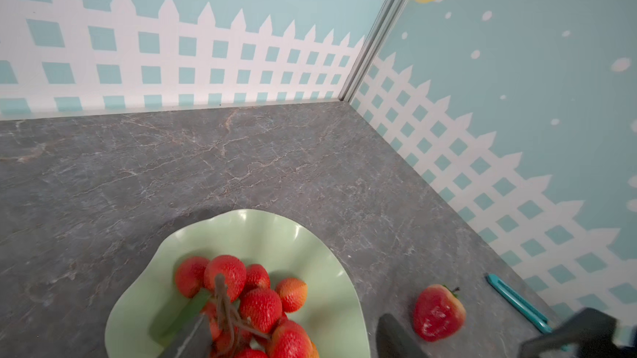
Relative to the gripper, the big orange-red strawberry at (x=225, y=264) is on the left.
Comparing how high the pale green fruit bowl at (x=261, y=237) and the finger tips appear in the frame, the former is higher.
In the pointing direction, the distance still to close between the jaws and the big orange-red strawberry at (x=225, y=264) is 4 in.
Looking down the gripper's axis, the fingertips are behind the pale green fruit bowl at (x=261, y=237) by 7 in.
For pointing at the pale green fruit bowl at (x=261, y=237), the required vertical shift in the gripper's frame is down.
